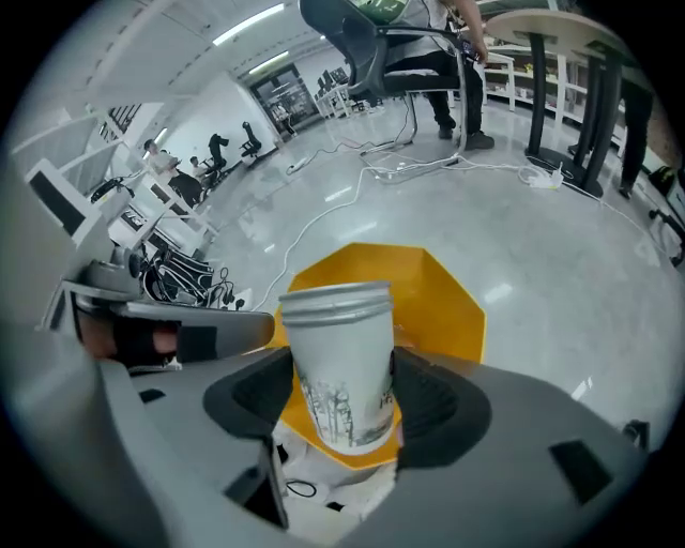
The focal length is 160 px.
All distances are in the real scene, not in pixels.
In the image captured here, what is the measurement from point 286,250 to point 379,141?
48.56 inches

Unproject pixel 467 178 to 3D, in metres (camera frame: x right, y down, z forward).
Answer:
(0.578, -0.433, 0.578)

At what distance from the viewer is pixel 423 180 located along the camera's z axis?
0.67 meters

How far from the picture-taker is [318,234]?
72.7 cm

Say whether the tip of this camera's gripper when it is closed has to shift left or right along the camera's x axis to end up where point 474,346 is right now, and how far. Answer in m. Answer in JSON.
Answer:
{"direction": "right", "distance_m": 0.132}

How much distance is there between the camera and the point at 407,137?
3.129 ft

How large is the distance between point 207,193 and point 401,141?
4070 mm

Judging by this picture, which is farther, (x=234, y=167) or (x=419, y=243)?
(x=234, y=167)

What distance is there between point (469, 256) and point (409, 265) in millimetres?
371

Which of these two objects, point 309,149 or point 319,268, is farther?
point 309,149

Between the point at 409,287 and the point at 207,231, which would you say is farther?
the point at 207,231

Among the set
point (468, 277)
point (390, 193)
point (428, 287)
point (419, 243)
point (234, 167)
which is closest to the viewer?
point (428, 287)

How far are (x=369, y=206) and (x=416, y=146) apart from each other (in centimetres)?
72.6

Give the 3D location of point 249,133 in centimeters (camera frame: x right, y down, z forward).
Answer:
(-228.9, -339.6, 290.3)

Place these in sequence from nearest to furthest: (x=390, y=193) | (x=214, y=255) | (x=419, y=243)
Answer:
(x=419, y=243) → (x=390, y=193) → (x=214, y=255)

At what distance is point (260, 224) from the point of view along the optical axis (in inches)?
41.92

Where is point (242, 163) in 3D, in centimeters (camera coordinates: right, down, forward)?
(-269.3, -289.4, 342.4)

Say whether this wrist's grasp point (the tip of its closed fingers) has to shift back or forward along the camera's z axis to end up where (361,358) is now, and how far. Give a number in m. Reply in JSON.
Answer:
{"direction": "back", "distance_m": 0.036}

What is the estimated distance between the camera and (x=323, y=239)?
0.70 meters

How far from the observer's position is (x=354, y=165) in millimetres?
1019

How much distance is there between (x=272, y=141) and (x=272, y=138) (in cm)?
8.5

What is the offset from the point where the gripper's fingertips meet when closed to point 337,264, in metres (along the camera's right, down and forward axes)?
(0.000, -0.062, 0.117)

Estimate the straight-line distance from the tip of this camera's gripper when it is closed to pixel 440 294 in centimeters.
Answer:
14.2

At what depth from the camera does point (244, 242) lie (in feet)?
3.34

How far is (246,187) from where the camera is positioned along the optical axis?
2.12 m

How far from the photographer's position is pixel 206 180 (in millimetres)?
2953

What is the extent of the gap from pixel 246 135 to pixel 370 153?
13.665 ft
